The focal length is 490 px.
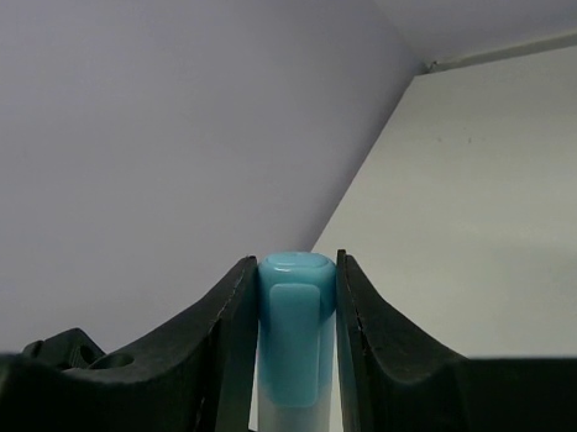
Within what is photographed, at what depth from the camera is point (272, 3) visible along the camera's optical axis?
2.146 feet

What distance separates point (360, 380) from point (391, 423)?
0.93 inches

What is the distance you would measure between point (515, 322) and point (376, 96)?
1.484ft

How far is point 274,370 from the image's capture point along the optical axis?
14.5 cm

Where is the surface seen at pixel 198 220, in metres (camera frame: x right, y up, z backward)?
(-0.116, -0.005, -0.639)

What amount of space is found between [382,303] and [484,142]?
0.500m

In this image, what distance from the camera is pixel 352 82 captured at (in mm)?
730

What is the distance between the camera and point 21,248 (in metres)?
0.546

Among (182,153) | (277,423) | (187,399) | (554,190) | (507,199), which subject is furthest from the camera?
(182,153)

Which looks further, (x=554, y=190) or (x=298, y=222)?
(x=298, y=222)

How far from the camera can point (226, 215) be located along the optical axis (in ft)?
2.155

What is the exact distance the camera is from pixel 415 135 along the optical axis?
25.94 inches

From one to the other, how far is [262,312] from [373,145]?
653mm

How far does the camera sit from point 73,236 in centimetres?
57.0

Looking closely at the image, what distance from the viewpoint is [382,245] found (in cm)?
58.1

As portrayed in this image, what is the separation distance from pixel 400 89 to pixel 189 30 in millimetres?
348

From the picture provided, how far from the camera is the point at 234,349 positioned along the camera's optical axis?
0.097 metres

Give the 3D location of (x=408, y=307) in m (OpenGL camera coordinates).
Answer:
(0.123, -0.094, -0.496)

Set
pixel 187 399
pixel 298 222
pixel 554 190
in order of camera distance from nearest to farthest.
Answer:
1. pixel 187 399
2. pixel 554 190
3. pixel 298 222

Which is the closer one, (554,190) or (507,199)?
(554,190)

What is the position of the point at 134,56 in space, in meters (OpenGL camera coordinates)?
(-0.181, 0.188, -0.579)

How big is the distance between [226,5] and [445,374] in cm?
65.8

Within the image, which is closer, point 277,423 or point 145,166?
point 277,423
